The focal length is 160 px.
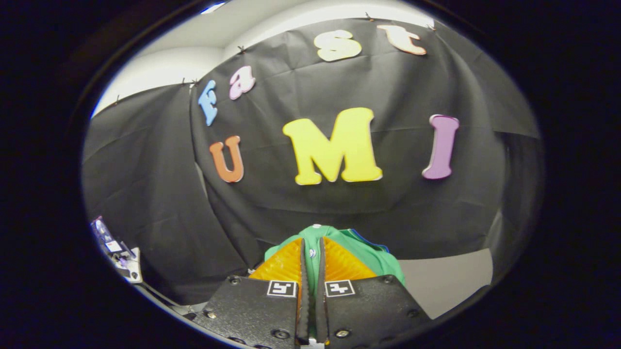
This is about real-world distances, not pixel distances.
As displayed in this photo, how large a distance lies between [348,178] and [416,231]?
44.5cm

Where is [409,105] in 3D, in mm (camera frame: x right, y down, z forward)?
(303, -261, 380)

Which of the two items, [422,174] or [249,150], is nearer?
[422,174]

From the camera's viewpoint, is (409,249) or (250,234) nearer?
(409,249)

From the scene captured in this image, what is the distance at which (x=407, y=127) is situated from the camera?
16.51 inches

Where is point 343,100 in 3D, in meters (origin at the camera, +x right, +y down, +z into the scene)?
(0.097, -0.297, 0.464)

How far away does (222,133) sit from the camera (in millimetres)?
741

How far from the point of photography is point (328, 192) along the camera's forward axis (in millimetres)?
653

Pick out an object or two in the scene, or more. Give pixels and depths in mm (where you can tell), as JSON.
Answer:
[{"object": "black booth wall", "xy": [387, 208], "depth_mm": 581}, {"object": "green garment", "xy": [368, 252]}]

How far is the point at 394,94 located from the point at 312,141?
355mm

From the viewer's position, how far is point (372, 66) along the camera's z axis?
1.204 feet

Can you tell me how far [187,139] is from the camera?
32.55 inches

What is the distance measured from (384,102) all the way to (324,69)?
0.828ft

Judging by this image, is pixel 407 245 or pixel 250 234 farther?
pixel 250 234

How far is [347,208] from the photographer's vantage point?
25.55 inches

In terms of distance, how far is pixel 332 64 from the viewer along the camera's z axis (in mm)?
410

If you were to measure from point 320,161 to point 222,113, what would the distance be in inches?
24.87

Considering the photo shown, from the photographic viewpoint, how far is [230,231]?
3.473ft
